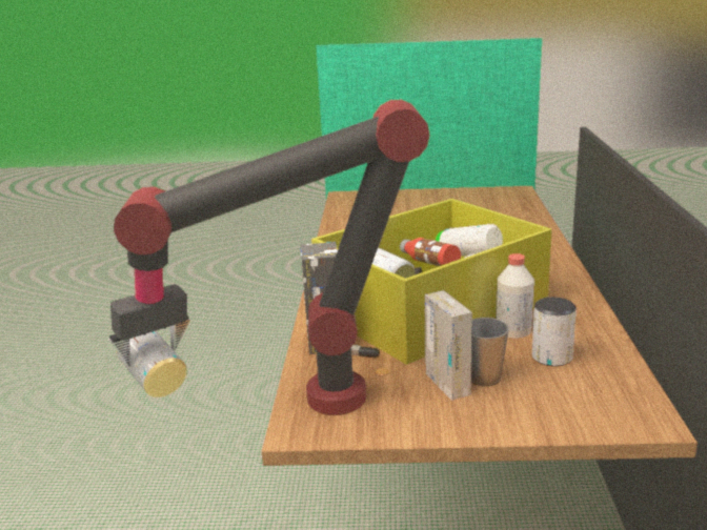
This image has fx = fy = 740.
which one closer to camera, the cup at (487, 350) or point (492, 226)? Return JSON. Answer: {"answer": "cup at (487, 350)"}
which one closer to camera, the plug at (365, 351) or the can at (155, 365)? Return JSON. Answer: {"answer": "can"}
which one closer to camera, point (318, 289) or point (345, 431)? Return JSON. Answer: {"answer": "point (345, 431)"}
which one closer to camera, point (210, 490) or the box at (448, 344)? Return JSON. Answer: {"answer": "box at (448, 344)"}
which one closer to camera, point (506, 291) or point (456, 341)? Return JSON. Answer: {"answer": "point (456, 341)"}
